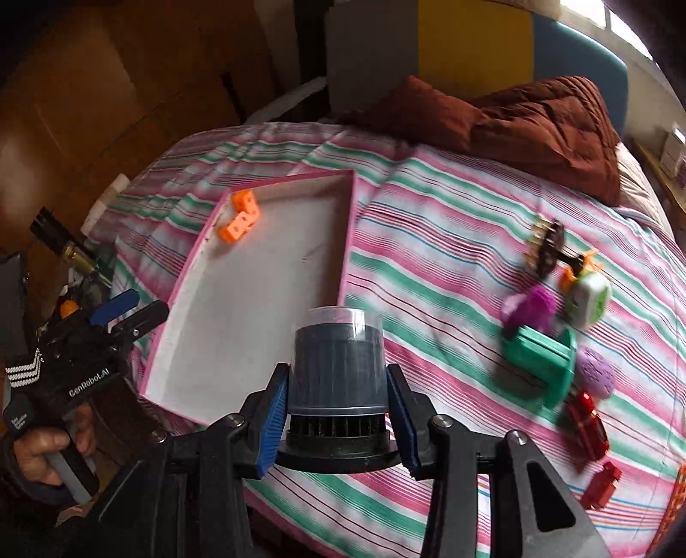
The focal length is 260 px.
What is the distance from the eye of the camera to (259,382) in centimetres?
21.3

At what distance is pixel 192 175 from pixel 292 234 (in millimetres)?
374

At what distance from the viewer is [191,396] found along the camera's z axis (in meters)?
0.217

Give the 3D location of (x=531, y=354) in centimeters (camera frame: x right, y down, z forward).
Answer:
(14.9, 4.2, 15.9)

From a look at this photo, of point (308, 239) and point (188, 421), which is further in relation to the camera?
point (308, 239)

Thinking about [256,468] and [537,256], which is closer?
[256,468]

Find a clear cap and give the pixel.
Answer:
(337, 368)

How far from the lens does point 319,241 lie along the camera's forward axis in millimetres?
278

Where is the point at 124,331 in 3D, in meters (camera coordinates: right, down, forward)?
(-0.151, 0.022, 0.141)

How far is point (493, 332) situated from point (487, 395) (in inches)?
2.26

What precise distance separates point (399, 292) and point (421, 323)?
0.036 meters

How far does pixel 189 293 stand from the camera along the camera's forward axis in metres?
0.275

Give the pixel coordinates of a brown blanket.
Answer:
(535, 120)

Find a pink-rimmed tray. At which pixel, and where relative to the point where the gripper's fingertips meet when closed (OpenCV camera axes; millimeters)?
(350, 223), offset (11, -108, 113)

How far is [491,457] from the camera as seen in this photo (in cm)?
6.1

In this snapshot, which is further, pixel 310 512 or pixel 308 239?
pixel 308 239

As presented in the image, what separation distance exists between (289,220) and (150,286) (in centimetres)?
22.9

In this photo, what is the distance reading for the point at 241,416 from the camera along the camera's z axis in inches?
3.02

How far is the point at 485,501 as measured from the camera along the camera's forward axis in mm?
132

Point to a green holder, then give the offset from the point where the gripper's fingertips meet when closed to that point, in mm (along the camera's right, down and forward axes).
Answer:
(542, 358), offset (156, 8, 25)

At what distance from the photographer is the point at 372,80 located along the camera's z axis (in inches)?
27.61
